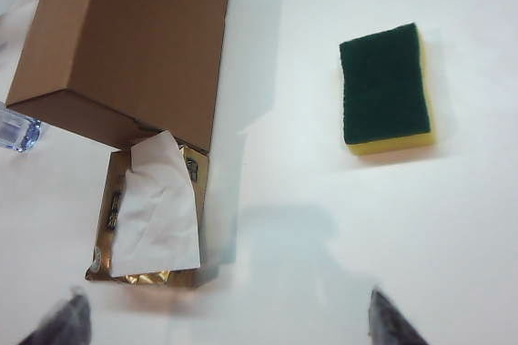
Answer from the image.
Q1. If this photo were flipped vertically, would the sponge appear on the right or left side of the gripper?
A1. right

Q2. Turn the picture upside down. Is the sponge now to the right or left of the tissue pack?
A2. left

Q3. Would tapping the tissue pack from the right move it closer to the middle of the image?
A3. no

Q4. Which of the sponge or the tissue pack sits with a smaller gap to the image's upper border?
A4. the sponge

